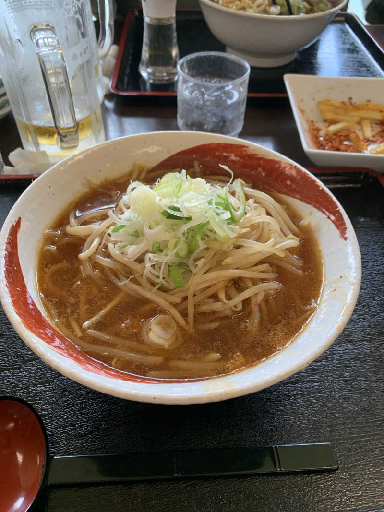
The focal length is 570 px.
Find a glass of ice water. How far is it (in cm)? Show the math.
Location: (212, 92)
Opposite edges: (211, 131), (214, 52)
Apparent size = √((214 - 211)² + (131 - 52)²) = 79 px
Physical size ≈ 8.6 cm
Distance from the camera = focal length · physical size / apparent size = 570 · 8.6 / 79 = 62.1 cm
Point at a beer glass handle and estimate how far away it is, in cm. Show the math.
Location: (56, 83)
Opposite edges: (42, 24), (71, 147)
Apparent size = √((71 - 42)² + (147 - 24)²) = 126 px
Physical size ≈ 10.9 cm
Distance from the camera = focal length · physical size / apparent size = 570 · 10.9 / 126 = 49.3 cm
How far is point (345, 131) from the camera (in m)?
0.649
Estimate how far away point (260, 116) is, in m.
0.672
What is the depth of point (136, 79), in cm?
71.6
